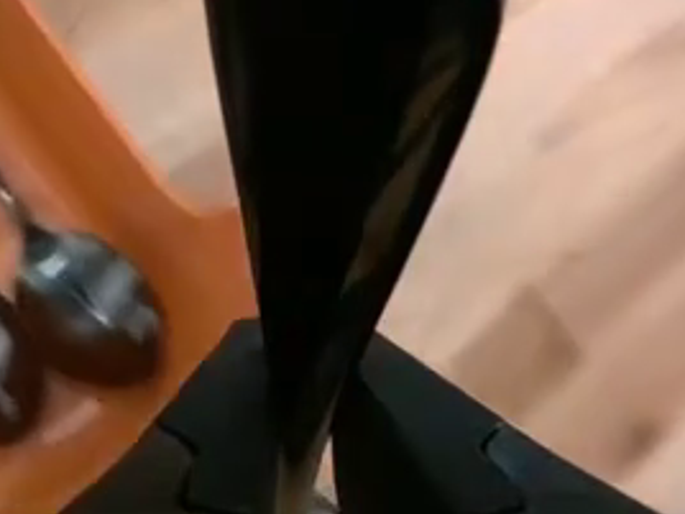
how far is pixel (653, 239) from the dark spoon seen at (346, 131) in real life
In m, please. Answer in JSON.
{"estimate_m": 0.337}
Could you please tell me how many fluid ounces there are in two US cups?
There are 16 US fluid ounces in two US cups.
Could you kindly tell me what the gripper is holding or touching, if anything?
A glossy black object
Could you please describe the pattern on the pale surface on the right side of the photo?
It has a wood-grain look with lighter and darker brown patches.
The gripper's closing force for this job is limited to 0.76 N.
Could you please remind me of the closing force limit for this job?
The closing force is limited to 0.76 N.
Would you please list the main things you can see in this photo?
I can see an orange tray, dark shiny spoons, a glossy black object, black gripper fingers and a light wooden surface.
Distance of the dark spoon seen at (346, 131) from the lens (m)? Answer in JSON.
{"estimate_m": 0.068}
